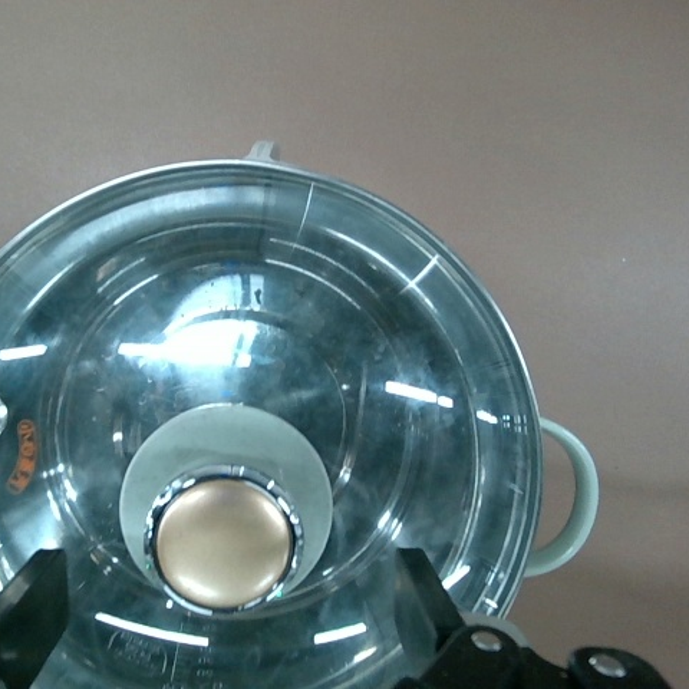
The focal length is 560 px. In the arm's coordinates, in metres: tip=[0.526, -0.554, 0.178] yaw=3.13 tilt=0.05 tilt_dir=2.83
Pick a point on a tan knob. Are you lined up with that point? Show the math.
Tan knob: at (226, 537)
Where the gripper would land: (232, 561)
Offset right in the picture ~ -0.001 m
Offset up in the picture ~ 0.011 m
Picture right, in the arm's axes = (cos(yaw), sin(yaw)) = (cos(3.13), sin(3.13)) = (-1.000, 0.012)
Picture up, in the arm's axes = (-sin(yaw), cos(yaw)) = (-0.012, -1.000)
Move = offset right * picture right + offset up * picture up = -0.001 * (-1.000, 0.012) + 0.011 * (-0.012, -1.000) = (0.001, -0.011) m
Goal = tip + move = (0.526, -0.554) + (0.001, -0.011) = (0.527, -0.565) m
Length of the move = sqrt(0.001**2 + (-0.011)**2) = 0.011 m
Lined up (within 0.02 m)? 0.011 < 0.02, so yes
